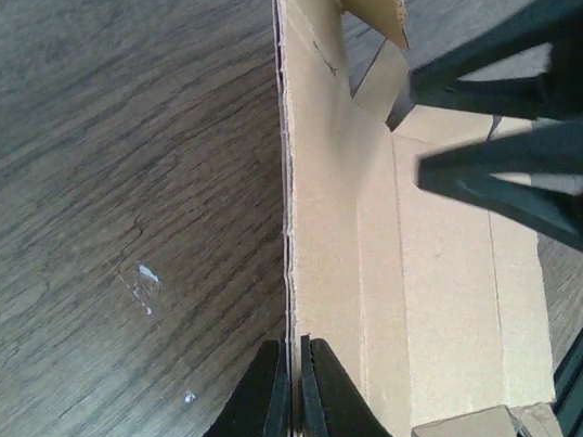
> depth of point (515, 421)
28.0 cm.
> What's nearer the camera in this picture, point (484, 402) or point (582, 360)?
Point (484, 402).
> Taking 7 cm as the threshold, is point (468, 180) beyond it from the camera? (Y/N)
Y.
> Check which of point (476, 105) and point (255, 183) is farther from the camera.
Point (255, 183).
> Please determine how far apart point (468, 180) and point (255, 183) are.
11.5 cm.
